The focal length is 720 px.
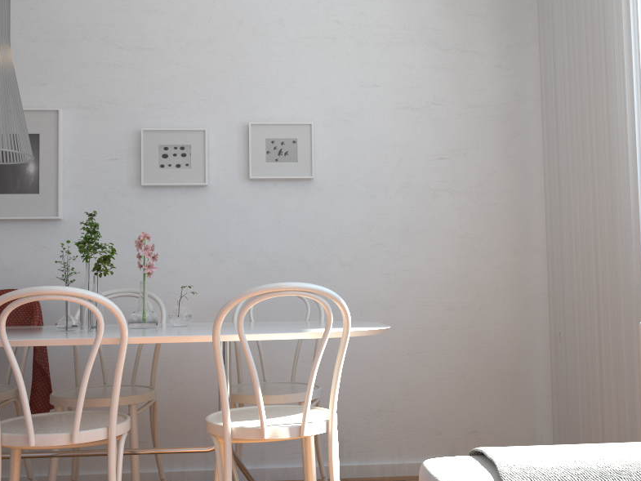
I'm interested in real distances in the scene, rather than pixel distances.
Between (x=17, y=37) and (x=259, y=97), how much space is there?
1188mm

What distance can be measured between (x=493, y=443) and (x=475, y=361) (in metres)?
0.41

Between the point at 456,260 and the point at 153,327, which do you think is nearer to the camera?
the point at 153,327

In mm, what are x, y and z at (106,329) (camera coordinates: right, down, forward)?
(-749, 312, 2533)

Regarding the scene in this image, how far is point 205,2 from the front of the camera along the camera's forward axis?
3576mm

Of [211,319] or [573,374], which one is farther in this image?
[211,319]

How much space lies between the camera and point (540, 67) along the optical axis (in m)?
3.46

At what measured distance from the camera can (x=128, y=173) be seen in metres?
3.49

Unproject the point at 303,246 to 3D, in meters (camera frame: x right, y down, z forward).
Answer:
(-0.08, 0.03, 3.52)

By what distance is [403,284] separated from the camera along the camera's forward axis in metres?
3.55

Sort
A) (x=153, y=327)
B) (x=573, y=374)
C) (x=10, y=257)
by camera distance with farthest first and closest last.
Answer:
(x=10, y=257) → (x=573, y=374) → (x=153, y=327)

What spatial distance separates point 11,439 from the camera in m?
1.98

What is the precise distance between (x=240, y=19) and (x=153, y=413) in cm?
192

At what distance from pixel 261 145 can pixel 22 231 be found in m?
1.20

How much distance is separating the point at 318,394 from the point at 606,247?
126cm

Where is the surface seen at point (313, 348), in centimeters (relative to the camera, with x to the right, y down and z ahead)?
(-4, 52, 349)

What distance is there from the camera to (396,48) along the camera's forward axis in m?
3.63

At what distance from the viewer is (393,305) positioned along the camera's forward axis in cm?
353

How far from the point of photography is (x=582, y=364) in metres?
3.04

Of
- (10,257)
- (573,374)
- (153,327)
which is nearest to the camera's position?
(153,327)

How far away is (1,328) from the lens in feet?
6.29

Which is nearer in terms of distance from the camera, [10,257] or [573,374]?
[573,374]

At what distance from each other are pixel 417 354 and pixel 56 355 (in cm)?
172
